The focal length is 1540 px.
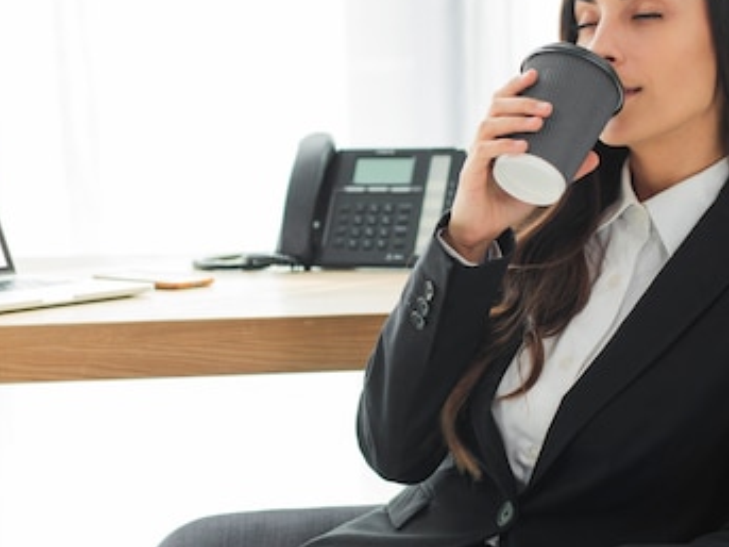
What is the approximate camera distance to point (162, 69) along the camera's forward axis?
2.89 m

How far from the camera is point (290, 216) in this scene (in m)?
2.16

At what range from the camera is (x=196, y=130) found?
292cm

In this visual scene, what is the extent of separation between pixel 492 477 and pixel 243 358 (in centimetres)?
31

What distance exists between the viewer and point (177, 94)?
9.53ft

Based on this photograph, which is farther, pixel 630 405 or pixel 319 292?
pixel 319 292

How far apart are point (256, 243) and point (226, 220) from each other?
0.07 meters

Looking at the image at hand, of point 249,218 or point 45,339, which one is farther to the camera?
point 249,218

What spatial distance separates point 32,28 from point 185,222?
1.50ft

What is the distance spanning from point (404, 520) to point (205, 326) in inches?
11.4

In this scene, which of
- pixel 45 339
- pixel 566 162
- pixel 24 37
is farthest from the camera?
pixel 24 37

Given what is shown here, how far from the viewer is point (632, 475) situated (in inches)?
55.1

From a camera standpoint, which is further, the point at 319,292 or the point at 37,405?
the point at 37,405

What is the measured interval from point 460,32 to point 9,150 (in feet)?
2.89

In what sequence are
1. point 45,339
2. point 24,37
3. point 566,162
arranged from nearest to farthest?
point 566,162, point 45,339, point 24,37

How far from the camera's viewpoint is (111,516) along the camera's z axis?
2.95 m

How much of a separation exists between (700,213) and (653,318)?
0.48ft

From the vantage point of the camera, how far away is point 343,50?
9.60 feet

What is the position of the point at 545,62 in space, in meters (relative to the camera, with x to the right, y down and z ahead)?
(0.16, -0.19, 1.36)

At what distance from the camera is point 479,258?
1.50 metres

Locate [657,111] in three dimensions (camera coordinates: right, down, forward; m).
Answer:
(0.28, -0.15, 1.47)

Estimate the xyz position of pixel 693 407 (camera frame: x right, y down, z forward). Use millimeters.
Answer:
(294, 119, 1380)

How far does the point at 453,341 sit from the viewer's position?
1476 mm
